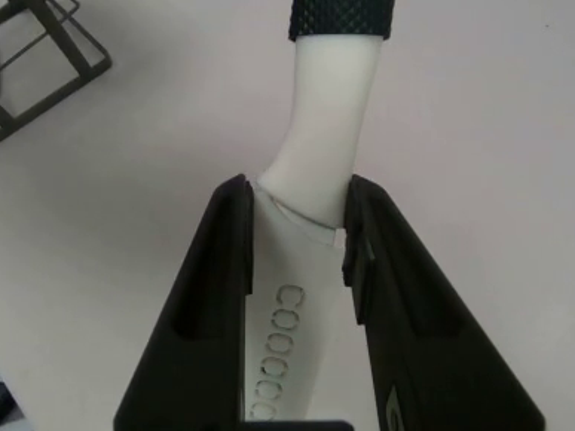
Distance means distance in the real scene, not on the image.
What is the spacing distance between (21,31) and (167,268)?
259 millimetres

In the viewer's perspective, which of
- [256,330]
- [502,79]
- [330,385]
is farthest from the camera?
[502,79]

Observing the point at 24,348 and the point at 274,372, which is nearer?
the point at 274,372

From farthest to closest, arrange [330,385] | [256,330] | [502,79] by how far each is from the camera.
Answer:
[502,79] > [330,385] > [256,330]

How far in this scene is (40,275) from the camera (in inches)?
12.93

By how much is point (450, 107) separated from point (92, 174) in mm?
277

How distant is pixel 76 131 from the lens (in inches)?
14.60

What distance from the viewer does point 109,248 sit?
0.33 meters

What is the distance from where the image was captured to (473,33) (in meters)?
0.41

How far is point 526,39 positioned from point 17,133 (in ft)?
1.38

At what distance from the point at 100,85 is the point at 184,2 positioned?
0.350 ft

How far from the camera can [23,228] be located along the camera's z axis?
0.34m

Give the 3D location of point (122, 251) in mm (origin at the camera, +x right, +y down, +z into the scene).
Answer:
(-115, 25, 333)

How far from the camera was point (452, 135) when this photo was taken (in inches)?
14.47

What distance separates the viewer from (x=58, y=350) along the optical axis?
1.018ft

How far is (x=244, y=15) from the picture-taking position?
1.343 ft

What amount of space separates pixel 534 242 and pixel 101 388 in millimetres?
300

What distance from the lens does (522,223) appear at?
1.124 ft

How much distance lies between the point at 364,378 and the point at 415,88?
222 millimetres

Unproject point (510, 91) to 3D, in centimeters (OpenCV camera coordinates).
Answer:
(17.3, -9.7, 38.4)

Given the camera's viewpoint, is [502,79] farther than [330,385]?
Yes

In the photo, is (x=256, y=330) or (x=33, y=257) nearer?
(x=256, y=330)

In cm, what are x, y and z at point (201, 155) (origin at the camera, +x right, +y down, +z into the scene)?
(-6.5, -4.5, 35.9)
